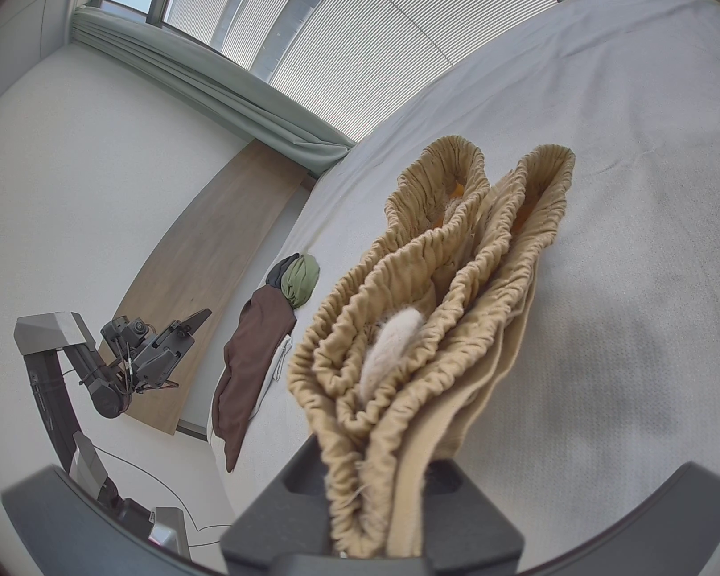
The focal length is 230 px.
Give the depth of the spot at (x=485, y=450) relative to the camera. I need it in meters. Around 0.109 m.
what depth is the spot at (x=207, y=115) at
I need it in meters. Around 1.016 m.
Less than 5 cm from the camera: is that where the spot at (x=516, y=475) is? No.
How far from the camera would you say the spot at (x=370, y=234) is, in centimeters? Around 37.9 cm.
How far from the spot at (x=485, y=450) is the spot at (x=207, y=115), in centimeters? Around 173.8 cm.
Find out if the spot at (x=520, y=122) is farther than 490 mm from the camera No.
